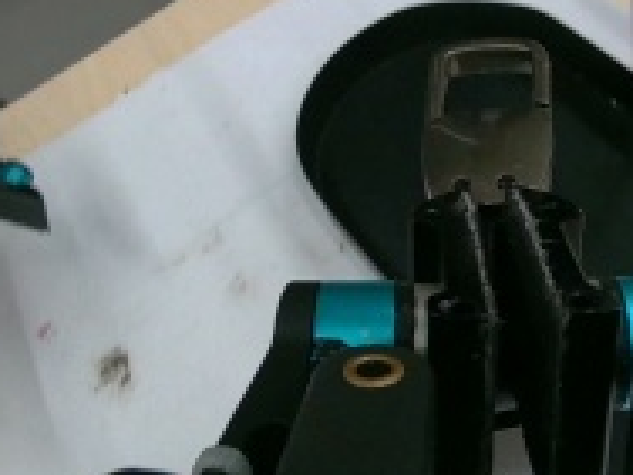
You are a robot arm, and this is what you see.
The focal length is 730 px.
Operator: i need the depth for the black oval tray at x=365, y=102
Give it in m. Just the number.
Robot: 0.411
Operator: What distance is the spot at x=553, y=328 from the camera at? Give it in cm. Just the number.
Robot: 7.6
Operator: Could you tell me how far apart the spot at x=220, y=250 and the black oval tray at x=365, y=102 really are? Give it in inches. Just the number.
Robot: 4.5
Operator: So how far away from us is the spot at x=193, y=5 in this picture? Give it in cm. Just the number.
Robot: 54.2
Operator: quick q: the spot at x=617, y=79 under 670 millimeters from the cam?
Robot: Yes.
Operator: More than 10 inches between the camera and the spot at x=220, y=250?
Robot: Yes.
